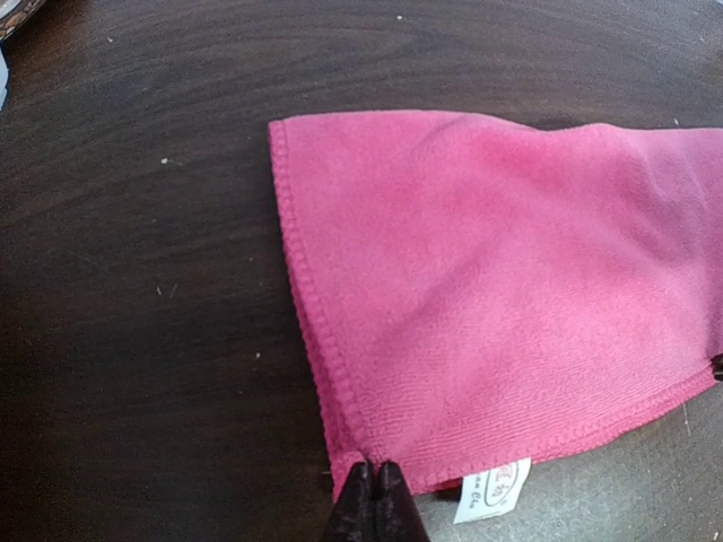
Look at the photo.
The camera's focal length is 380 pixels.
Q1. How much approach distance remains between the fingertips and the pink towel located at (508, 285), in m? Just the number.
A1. 0.055

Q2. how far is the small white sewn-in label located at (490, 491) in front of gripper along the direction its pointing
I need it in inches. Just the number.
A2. 0.3

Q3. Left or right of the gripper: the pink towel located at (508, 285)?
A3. right

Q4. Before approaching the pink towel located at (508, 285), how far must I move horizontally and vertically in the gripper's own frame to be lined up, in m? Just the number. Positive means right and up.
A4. (0.047, 0.032)

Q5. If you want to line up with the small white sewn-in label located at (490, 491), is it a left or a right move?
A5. right

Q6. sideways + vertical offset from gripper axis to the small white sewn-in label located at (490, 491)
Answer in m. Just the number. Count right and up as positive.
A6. (0.039, -0.022)

